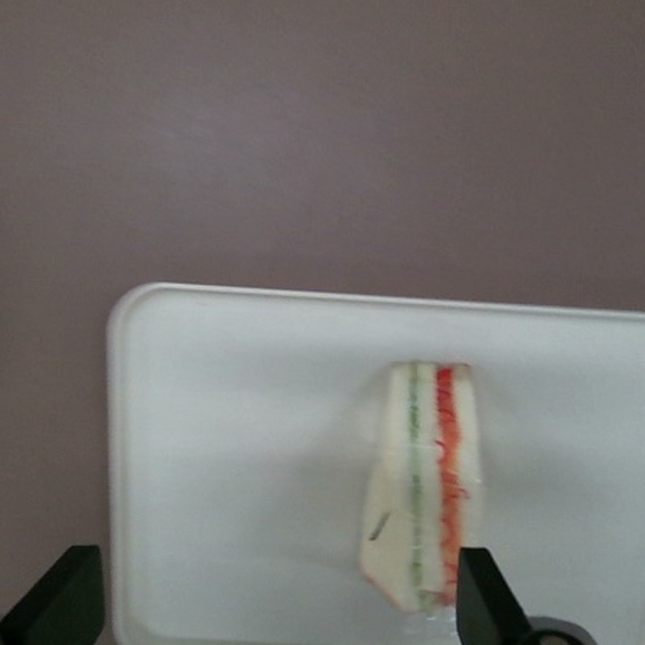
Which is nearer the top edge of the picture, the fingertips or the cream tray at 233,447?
the cream tray at 233,447

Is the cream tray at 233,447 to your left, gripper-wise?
yes

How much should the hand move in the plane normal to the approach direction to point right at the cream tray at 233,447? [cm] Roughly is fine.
left: 5 / down: 4

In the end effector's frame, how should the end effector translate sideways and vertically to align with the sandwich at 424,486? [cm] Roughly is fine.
right: 6 / down: 4

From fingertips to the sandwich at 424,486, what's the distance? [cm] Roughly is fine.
18

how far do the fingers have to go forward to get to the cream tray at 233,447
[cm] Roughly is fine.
22

